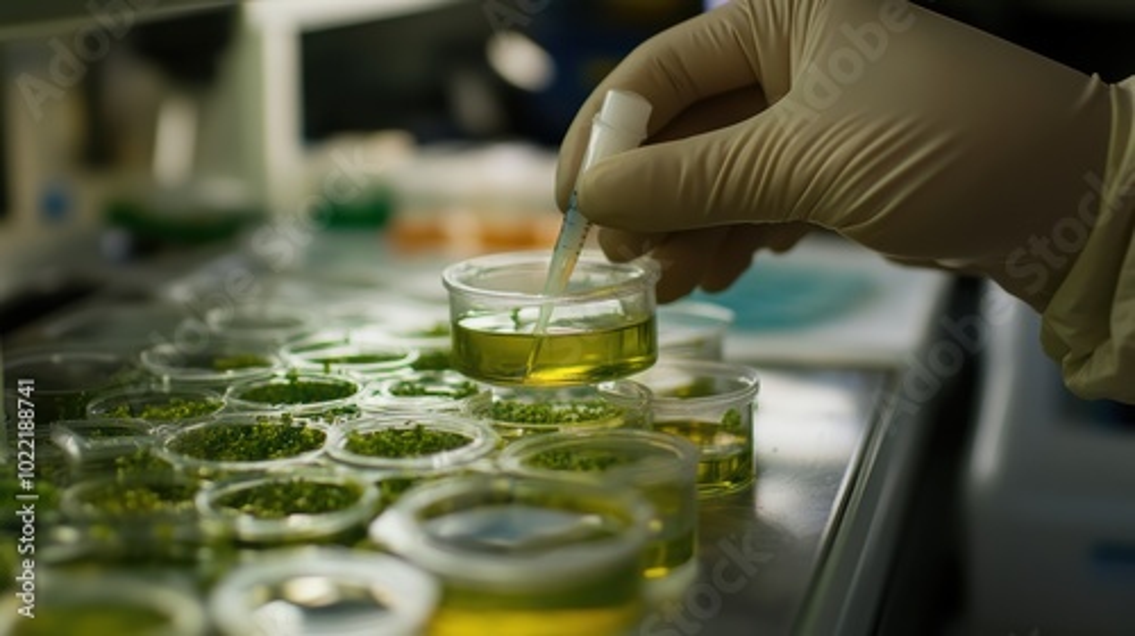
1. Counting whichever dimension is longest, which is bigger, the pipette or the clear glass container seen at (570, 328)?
The pipette.
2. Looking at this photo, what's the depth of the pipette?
66.7 cm.
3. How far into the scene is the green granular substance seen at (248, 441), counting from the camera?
61.5 cm.
